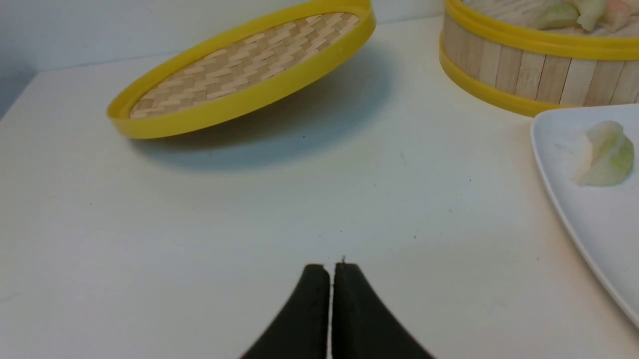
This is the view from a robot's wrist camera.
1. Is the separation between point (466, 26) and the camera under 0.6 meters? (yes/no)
yes
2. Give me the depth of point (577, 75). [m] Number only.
0.349
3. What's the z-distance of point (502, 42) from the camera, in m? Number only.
0.368
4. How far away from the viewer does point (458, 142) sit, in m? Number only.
0.373
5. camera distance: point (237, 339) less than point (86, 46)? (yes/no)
yes
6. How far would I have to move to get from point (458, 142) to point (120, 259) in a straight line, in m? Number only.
0.275
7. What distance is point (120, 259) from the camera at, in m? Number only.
0.318
